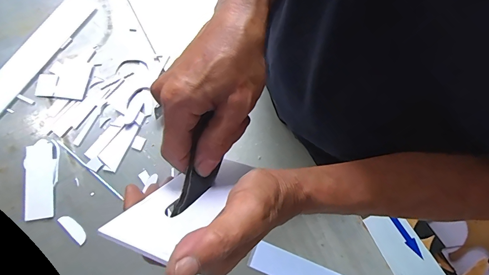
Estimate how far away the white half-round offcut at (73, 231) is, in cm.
44.5
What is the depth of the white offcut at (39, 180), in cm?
46.0
